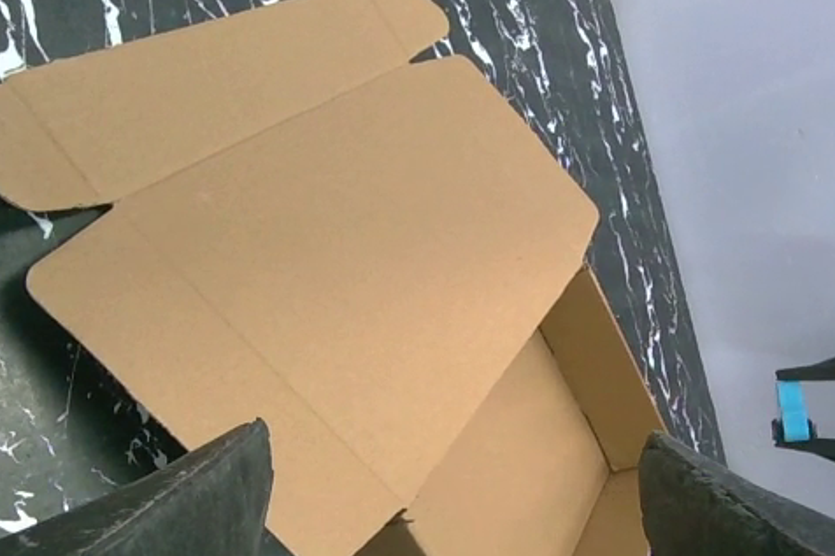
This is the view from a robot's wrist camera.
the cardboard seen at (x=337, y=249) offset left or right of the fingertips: left 0.061 m
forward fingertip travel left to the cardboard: 0.182 m
